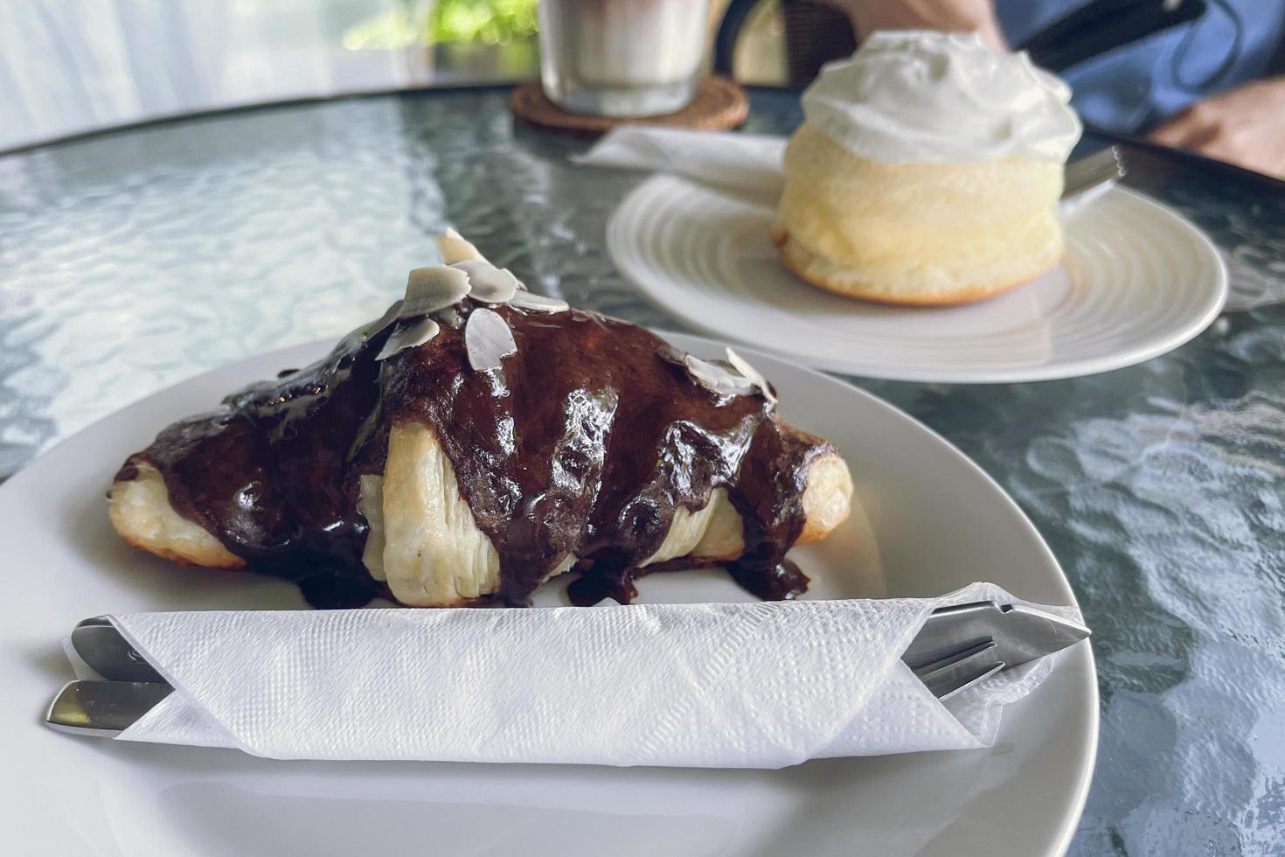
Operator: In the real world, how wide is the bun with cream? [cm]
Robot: 8.0 cm
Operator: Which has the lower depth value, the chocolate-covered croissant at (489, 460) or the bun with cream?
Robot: The chocolate-covered croissant
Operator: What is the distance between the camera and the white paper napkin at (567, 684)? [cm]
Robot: 22.2 cm
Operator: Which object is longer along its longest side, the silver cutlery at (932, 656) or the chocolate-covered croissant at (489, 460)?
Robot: The silver cutlery
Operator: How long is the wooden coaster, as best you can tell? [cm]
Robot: 9.6 cm
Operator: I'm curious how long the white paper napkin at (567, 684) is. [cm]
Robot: 15.9 cm
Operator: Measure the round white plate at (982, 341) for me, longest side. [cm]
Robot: 17.4 cm
